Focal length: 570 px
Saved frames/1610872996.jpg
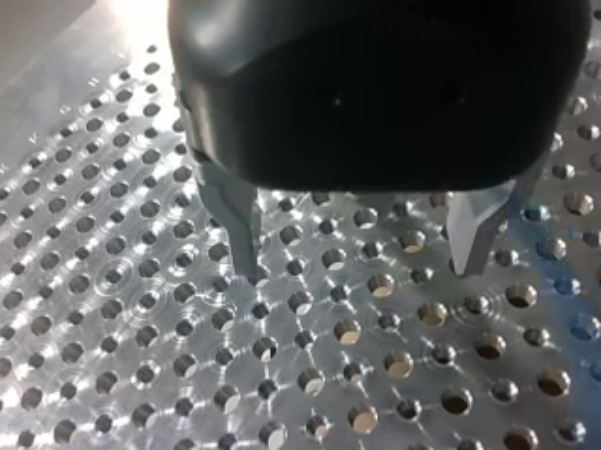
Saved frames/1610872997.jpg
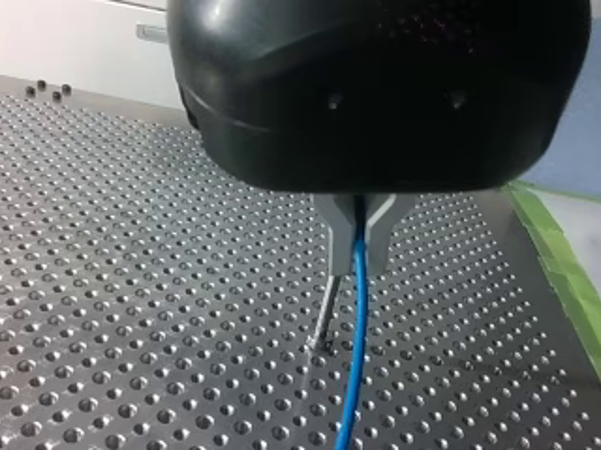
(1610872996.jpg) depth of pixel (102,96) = 28 cm
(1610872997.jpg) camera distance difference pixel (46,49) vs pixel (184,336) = 74 cm
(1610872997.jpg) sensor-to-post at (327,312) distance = 36 cm
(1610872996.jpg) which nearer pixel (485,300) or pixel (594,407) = Pixel (594,407)
